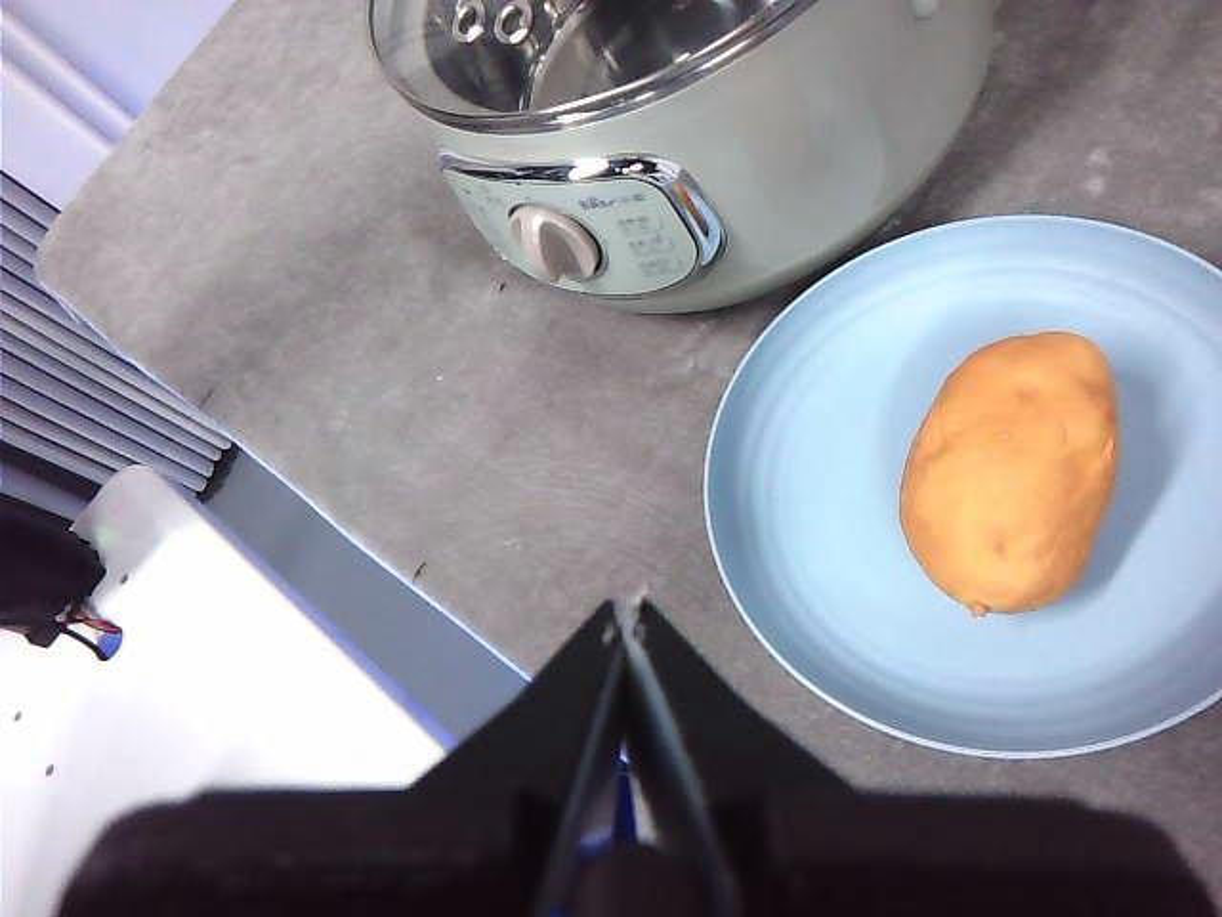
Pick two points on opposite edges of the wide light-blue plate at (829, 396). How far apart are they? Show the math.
Actual size ≈ 19.9 cm
Edges: (963, 222), (963, 751)
Size in the image = 751 − 222 = 529 px
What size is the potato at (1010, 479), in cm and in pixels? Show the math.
Actual size ≈ 8.7 cm
Edges: (1010, 339), (1010, 610)
Size in the image = 610 − 339 = 271 px
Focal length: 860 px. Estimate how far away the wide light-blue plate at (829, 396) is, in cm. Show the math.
Depth = focal length × actual size / size in the image = 860 × 19.9 / 529 = 32.4 cm
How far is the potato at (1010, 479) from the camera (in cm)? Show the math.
Depth = focal length × actual size / size in the image = 860 × 8.7 / 271 = 27.6 cm
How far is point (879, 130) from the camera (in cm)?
32.1
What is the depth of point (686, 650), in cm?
11.2
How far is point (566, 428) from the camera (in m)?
0.410
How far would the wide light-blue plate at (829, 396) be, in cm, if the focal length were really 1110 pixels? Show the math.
Depth = focal length × actual size / size in the image = 1110 × 19.9 / 529 = 41.8 cm
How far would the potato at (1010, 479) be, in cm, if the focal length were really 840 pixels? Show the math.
Depth = focal length × actual size / size in the image = 840 × 8.7 / 271 = 27.0 cm
